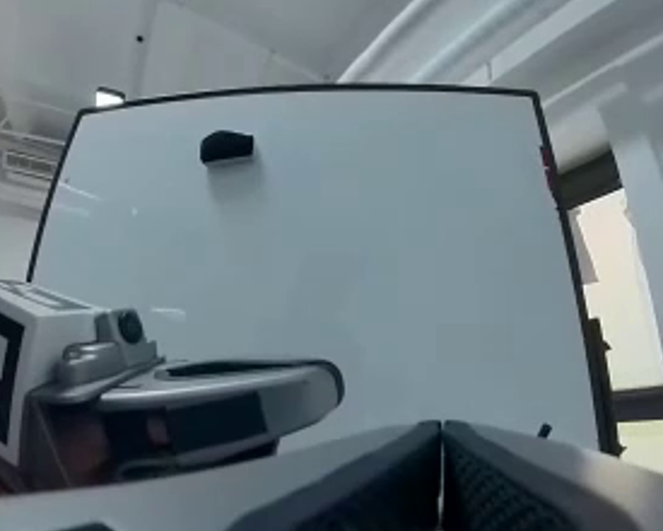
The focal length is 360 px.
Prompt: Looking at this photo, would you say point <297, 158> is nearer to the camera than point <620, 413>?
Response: yes

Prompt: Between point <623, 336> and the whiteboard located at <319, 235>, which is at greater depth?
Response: point <623, 336>

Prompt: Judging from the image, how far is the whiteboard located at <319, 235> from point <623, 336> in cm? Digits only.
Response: 105.5

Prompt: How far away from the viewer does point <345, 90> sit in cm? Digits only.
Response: 81.3

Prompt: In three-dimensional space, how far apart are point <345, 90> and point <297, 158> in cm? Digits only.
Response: 21.1

